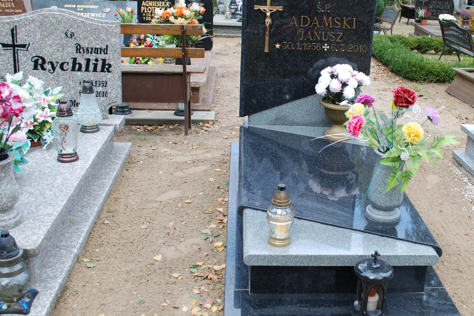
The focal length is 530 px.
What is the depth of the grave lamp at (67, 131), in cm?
315.1
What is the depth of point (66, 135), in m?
3.08
